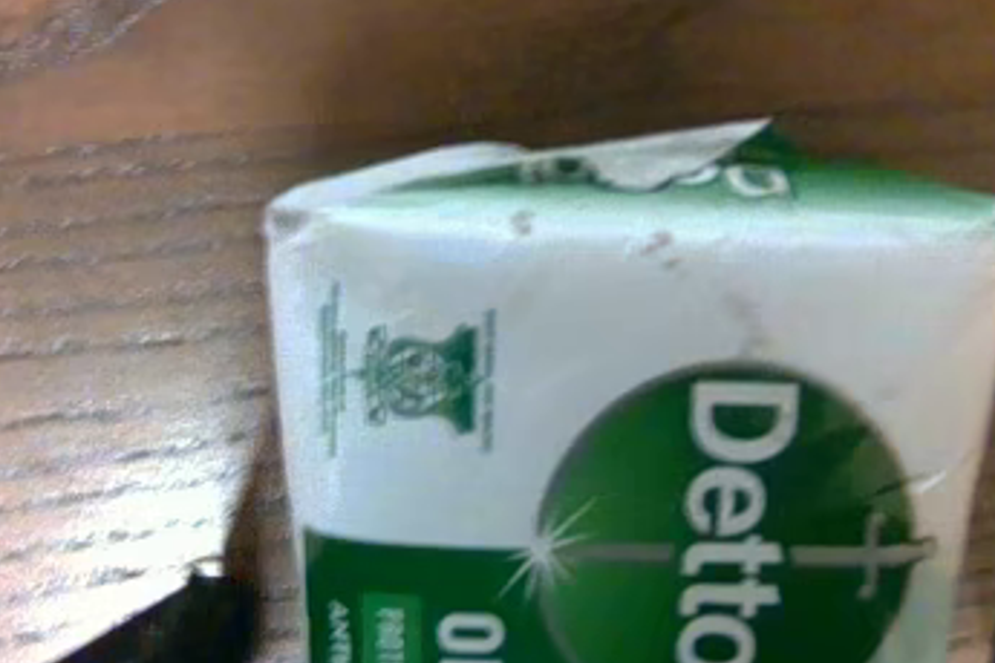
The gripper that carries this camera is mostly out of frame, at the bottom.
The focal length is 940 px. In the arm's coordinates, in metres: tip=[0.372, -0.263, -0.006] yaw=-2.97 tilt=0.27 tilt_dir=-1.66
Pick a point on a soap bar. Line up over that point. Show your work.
Soap bar: pixel (667, 494)
Where the gripper would land: (612, 658)
Offset right in the image ≈ 0.003 m
Offset up in the image ≈ 0.027 m
Image right, in the arm's axes = (cos(yaw), sin(yaw)) = (cos(-2.97), sin(-2.97)) = (-0.985, -0.171)
Image up, in the arm's axes = (-sin(yaw), cos(yaw)) = (0.171, -0.985)
Move = offset right × image right + offset up × image up = 0.003 × (-0.985, -0.171) + 0.027 × (0.171, -0.985) = (0.002, -0.027) m
Target = tip + move = (0.372, -0.263) + (0.002, -0.027) = (0.374, -0.290) m
Distance to move = √(0.002² + (-0.027)²) = 0.027 m
Lined up to begin with (within 0.02 m)? 0.027 ≥ 0.02, so no
